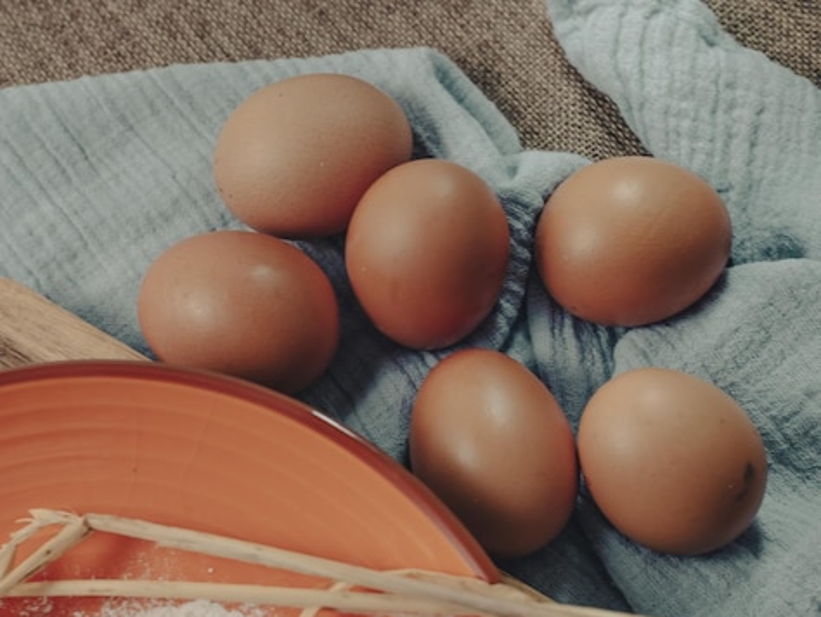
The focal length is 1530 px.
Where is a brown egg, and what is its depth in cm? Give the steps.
Position in the image: (496, 451)
Endpoints: (449, 356), (541, 546)
Span in the image = sqrt((541 - 449)**2 + (546 - 356)**2) = 211 px
True span ~ 5.7 cm
Distance from the camera = focal length * true span / span in the image = 1530 * 5.7 / 211 = 41.3 cm
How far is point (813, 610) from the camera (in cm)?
41.8
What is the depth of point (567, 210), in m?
0.44
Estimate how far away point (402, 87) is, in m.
0.49
